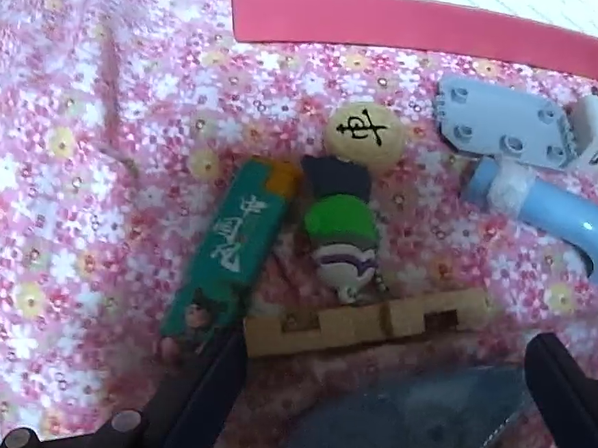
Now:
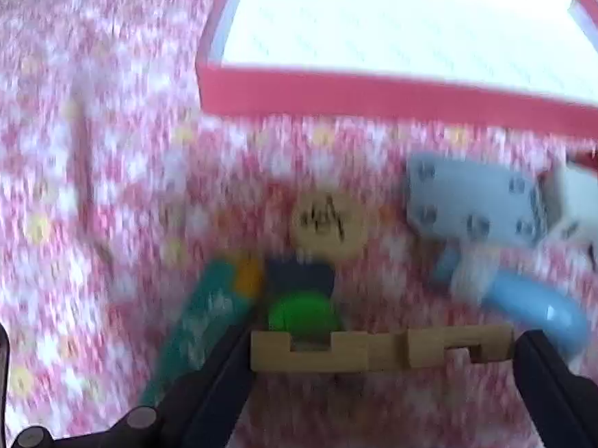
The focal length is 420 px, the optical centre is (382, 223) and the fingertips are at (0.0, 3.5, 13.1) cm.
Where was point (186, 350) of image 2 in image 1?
[217, 254]
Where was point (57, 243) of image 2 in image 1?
[81, 157]
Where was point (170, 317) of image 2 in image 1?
[199, 224]
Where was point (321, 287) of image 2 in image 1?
[358, 194]
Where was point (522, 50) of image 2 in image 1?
out of view
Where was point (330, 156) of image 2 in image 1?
[363, 77]
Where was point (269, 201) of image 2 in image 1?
[303, 114]
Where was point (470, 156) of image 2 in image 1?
[499, 85]
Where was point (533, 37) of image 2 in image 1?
out of view
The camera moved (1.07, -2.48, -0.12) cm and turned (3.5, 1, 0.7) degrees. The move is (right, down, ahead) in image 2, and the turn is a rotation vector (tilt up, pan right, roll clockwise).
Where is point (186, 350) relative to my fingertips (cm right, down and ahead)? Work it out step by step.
Same point in image 1: (217, 254)
Lens distortion: too large to triangulate
Depth by eye: about 12.6 cm
Right of the camera: about -6.6 cm
Down from the camera: about 4.3 cm
From the fingertips = (right, down, depth) - fingertips = (-6.6, 4.3, 12.6) - (0.0, 3.5, 13.1) = (-6.6, 0.8, -0.5) cm
Between the fingers? no
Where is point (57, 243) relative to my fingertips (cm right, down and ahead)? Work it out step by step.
Same point in image 1: (81, 157)
Lens distortion: too large to triangulate
Depth by eye: about 13.1 cm
Right of the camera: about -13.0 cm
Down from the camera: about 0.8 cm
From the fingertips = (right, down, depth) - fingertips = (-13.0, 0.8, 13.1) - (0.0, 3.5, 13.1) = (-13.0, -2.7, 0.0) cm
Between the fingers? no
